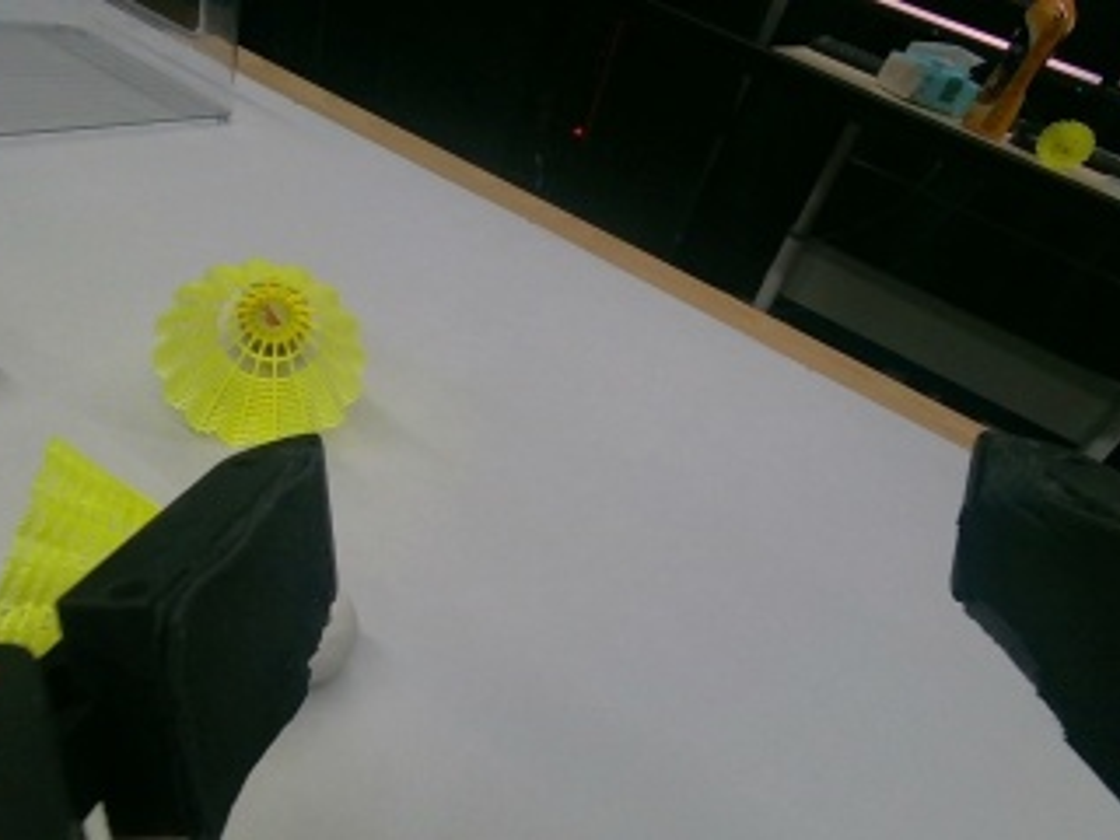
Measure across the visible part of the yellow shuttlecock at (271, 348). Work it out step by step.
Physical span ≈ 6.3 cm
Edge pixels: (159, 370), (358, 331)
Span in the image = √((358 - 159)² + (370 - 331)²) = 203 px
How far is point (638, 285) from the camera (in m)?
0.465
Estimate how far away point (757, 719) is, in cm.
23.3
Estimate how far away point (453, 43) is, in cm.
168.1
